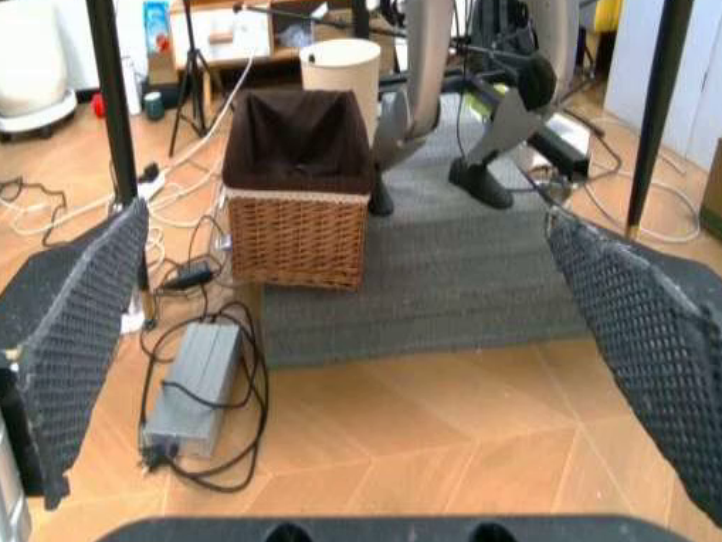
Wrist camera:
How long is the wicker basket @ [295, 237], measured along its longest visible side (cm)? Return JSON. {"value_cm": 29.1}
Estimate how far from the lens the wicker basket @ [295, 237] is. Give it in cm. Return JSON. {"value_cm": 101.2}
